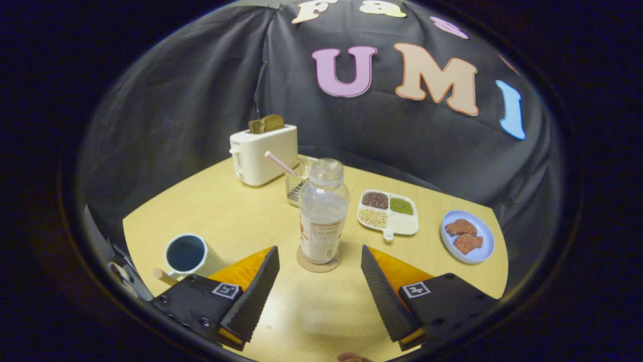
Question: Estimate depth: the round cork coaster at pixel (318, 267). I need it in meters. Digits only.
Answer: 0.256

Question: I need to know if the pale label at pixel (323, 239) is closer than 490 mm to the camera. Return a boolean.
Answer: true

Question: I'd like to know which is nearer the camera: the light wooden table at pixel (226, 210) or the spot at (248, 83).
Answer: light wooden table at pixel (226, 210)

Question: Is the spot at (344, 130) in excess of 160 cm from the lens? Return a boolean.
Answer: false

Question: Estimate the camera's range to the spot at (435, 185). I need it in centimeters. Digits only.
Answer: 58.9

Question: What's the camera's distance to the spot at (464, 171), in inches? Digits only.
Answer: 18.9

